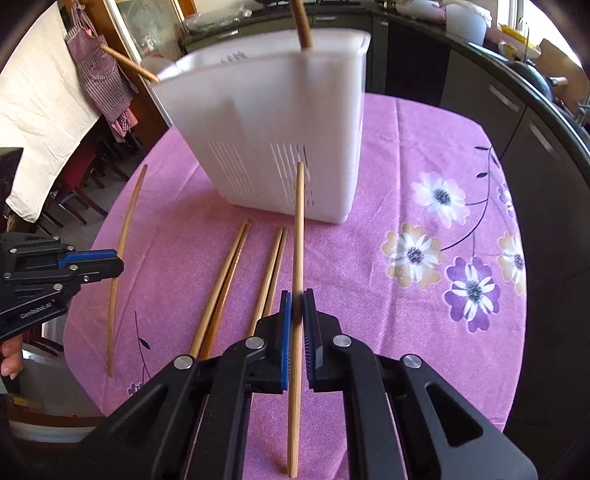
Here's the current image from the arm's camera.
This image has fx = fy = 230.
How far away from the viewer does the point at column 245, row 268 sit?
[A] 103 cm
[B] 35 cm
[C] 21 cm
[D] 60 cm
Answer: C
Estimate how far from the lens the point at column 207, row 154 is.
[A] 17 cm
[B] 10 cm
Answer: A
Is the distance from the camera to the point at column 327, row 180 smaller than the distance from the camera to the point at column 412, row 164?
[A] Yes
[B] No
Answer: A
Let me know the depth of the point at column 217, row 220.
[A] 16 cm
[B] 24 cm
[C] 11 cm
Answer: B
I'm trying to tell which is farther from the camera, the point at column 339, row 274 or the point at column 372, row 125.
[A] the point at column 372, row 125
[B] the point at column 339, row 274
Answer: A
